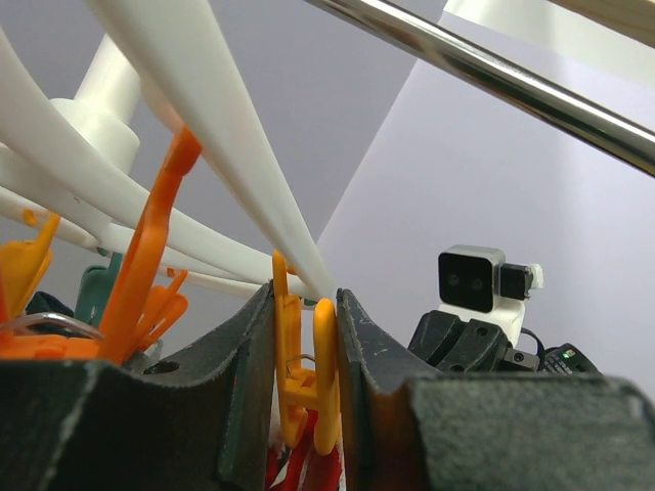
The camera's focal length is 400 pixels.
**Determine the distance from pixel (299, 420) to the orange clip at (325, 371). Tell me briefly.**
Roughly 1.2 inches in a straight line.

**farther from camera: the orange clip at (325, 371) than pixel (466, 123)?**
No

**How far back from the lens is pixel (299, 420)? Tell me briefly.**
Roughly 5.6 inches.

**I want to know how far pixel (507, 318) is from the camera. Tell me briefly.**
About 10.8 inches.

